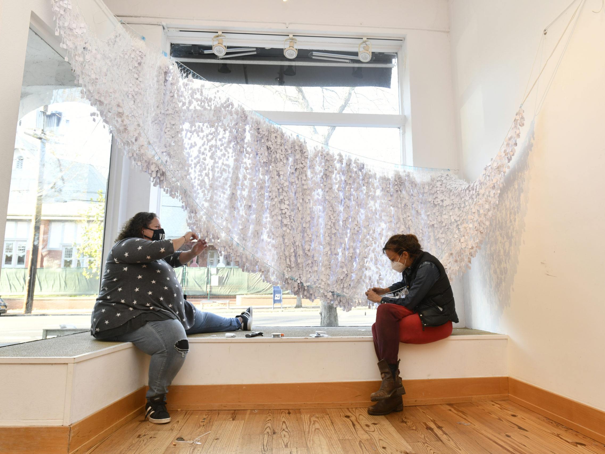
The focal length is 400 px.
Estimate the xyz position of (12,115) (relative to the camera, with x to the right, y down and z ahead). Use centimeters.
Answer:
(-123, -47, 168)

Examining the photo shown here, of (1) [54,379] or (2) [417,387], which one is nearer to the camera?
(1) [54,379]

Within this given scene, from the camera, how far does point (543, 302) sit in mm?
1921

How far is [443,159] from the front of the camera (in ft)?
9.38

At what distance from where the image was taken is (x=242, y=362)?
2045 mm

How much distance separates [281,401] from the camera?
79.7 inches

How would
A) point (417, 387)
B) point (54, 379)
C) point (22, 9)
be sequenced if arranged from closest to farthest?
point (54, 379), point (22, 9), point (417, 387)

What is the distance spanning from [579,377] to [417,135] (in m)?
1.80

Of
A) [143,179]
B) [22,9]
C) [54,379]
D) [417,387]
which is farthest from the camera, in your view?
[143,179]

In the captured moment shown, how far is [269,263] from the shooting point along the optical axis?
2.12m

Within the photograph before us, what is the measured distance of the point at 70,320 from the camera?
2278mm

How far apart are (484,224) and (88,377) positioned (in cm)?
207

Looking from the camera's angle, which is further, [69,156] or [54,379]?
[69,156]

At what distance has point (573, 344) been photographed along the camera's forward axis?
1737mm

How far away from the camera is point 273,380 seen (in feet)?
6.70

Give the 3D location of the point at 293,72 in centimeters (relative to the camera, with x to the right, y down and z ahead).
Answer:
(-7, -119, 305)

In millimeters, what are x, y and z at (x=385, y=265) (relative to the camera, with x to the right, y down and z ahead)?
(480, 226, 2303)

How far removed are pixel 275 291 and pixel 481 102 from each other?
6.05 ft

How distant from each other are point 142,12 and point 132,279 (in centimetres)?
205

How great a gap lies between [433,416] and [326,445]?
2.08 ft

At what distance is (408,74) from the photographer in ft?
9.77

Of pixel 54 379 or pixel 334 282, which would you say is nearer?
pixel 54 379

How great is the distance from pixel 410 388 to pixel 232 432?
3.16ft
